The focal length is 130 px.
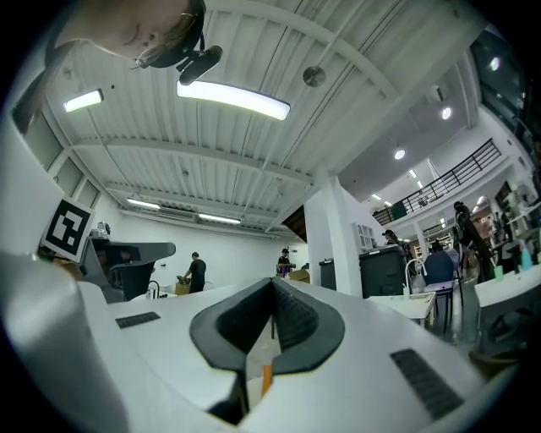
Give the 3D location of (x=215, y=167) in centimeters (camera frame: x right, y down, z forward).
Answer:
(-110.2, -89.3, 222.2)

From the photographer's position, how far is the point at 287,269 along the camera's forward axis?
10.617 ft

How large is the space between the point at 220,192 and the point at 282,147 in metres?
1.880

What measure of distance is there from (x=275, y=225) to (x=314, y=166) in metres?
2.407

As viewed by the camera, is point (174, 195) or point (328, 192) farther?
point (174, 195)

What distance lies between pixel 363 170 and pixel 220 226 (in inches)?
248.28

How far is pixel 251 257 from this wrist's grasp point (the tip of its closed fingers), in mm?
4748

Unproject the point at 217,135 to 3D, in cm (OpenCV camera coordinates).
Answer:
(-82.7, -116.9, 164.2)

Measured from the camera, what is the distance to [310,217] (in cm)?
268.5

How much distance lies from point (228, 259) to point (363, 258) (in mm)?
4019

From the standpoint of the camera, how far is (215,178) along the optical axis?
2.518 m

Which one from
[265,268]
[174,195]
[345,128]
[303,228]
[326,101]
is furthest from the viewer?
[265,268]

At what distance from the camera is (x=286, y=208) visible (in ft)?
10.485

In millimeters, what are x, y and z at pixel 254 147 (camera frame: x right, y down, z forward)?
(-300, -1049, 1868)

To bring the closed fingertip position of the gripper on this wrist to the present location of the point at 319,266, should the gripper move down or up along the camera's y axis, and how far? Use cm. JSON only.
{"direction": "down", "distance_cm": 95.1}

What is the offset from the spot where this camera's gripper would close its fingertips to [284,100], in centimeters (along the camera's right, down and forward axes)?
(14.4, -141.6, 111.6)

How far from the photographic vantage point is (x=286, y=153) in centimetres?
197.2

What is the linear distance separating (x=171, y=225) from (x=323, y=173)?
4926 millimetres

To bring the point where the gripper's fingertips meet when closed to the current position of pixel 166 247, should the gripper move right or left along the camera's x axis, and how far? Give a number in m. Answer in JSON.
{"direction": "left", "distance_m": 0.165}

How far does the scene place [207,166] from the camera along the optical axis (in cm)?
219.4

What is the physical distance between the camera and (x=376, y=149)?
3684 mm

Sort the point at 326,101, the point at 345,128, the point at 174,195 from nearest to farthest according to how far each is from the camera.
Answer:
1. the point at 326,101
2. the point at 345,128
3. the point at 174,195

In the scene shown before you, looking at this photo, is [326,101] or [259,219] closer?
[326,101]

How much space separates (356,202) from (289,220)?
2.227 meters

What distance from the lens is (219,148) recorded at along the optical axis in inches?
72.75

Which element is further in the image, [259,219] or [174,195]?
[259,219]

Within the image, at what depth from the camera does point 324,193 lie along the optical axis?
192.8 cm
